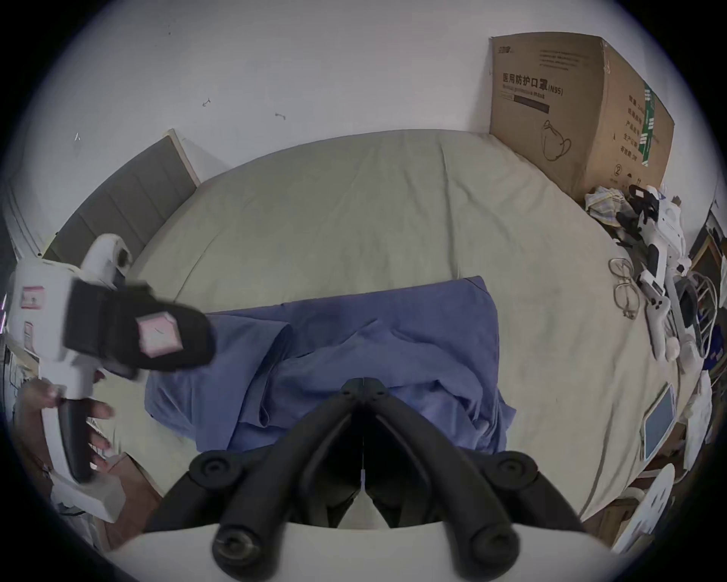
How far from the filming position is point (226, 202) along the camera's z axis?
53.3 centimetres

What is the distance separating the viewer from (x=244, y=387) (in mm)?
193

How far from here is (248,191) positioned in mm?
541

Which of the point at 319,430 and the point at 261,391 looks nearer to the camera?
the point at 319,430

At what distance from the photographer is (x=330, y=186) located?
44.8cm

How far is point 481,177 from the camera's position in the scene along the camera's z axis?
40.7 centimetres

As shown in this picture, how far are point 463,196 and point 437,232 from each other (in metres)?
0.14

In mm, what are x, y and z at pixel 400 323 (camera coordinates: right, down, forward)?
(36, 32, 209)

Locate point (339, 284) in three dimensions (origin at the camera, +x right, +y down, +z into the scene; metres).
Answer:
(-0.031, -0.009, 0.272)

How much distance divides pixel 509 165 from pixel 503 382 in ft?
1.96

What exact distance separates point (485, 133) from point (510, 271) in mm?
865

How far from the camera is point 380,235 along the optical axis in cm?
31.7

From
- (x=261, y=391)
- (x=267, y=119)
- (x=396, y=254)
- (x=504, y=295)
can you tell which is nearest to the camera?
(x=261, y=391)

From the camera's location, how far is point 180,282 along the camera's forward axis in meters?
0.34

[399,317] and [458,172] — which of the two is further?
[458,172]

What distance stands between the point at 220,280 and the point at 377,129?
852 millimetres

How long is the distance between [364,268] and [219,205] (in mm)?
562

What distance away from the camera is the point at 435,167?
1.475 ft

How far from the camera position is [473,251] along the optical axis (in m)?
0.27

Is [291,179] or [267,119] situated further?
[267,119]

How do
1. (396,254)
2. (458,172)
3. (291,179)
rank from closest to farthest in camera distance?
(396,254)
(458,172)
(291,179)

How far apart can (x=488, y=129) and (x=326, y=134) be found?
73.6cm

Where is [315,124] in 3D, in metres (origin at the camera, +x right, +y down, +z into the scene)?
(-0.206, -0.713, 0.727)
